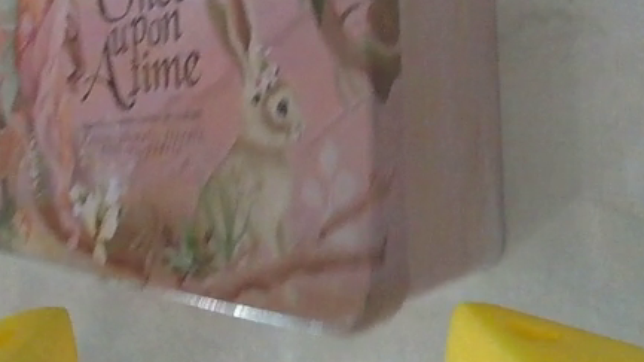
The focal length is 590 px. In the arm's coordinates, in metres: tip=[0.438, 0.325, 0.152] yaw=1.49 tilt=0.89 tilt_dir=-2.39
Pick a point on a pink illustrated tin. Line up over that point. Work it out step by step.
Pink illustrated tin: pixel (237, 97)
Spot straight below the gripper: (535, 247)
Gap right in the image ≈ -0.054 m
Gap up in the image ≈ 0.048 m
Image right, in the arm's axes = (cos(yaw), sin(yaw)) = (cos(1.49), sin(1.49)) = (0.081, 0.997)
Image up, in the arm's axes = (-sin(yaw), cos(yaw)) = (-0.997, 0.081)
Move = gap right × image right + gap up × image up = -0.054 × (0.081, 0.997) + 0.048 × (-0.997, 0.081) = (-0.052, -0.050) m
Goal = tip + move = (0.438, 0.325) + (-0.052, -0.050) = (0.386, 0.275) m
Length of the move = √((-0.052)² + (-0.050)²) = 0.072 m
Lined up to begin with (within 0.02 m)? 0.072 ≥ 0.02, so no
